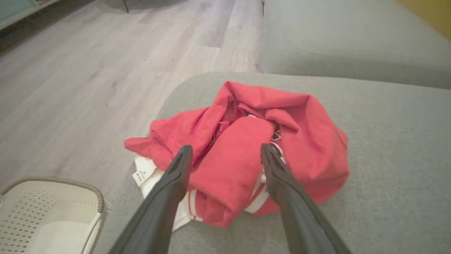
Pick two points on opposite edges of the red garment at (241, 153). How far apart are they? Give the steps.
Real span ~ 12.8 cm
Edges: (214, 101), (273, 212)
Span in the image = sqrt((273 - 214)**2 + (212 - 101)**2) = 126 px
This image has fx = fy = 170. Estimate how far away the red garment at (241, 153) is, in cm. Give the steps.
Distance = focal length * real span / span in the image = 170 * 12.8 / 126 = 17.3 cm
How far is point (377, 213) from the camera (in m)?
0.160
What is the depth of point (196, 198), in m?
0.160
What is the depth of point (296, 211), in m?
0.063
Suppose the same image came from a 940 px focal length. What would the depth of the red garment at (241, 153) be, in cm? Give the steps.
Distance = focal length * real span / span in the image = 940 * 12.8 / 126 = 95.5 cm
